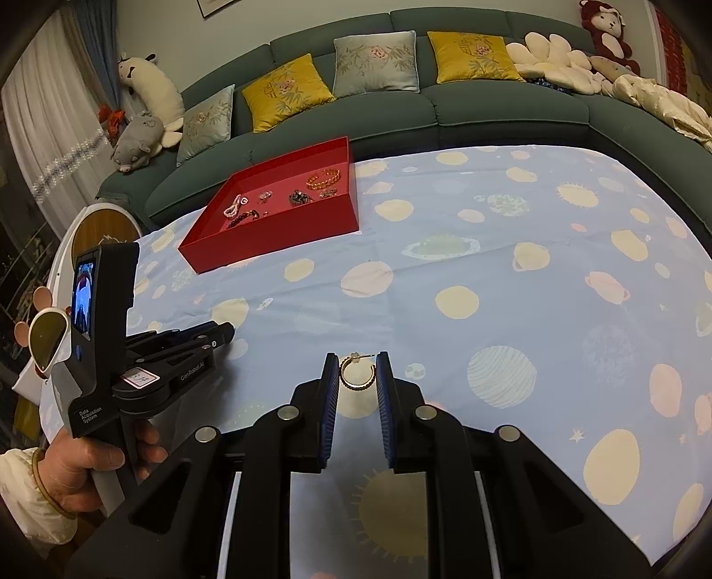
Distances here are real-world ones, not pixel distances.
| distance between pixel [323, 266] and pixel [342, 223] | 5.6 cm |
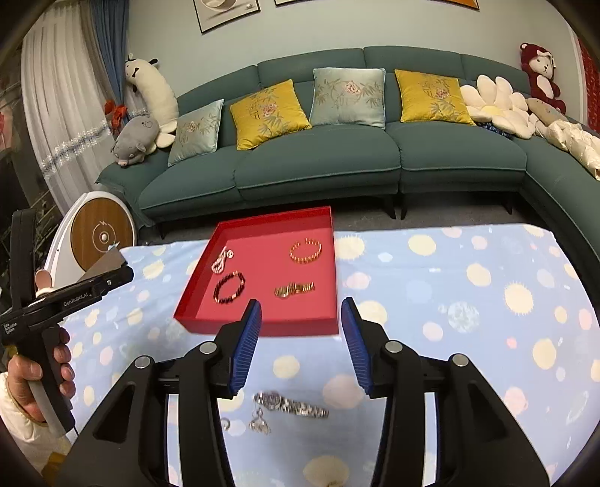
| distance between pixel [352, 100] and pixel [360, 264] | 102.9 cm |
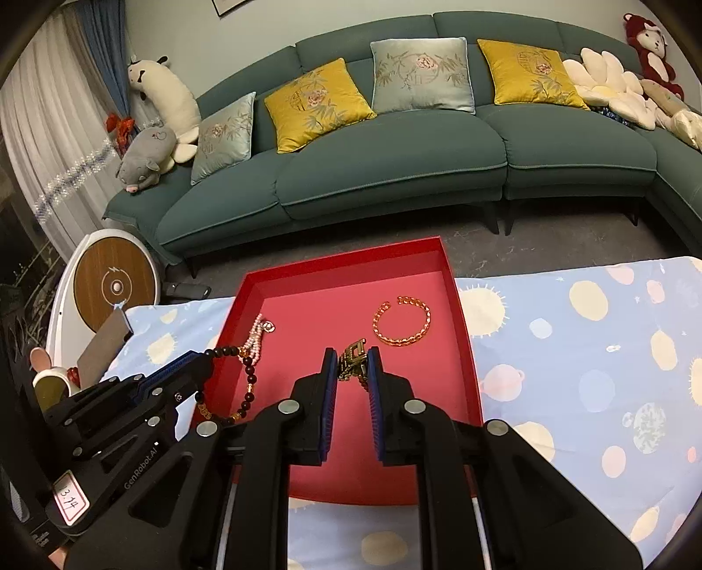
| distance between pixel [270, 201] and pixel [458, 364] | 78.0 cm |
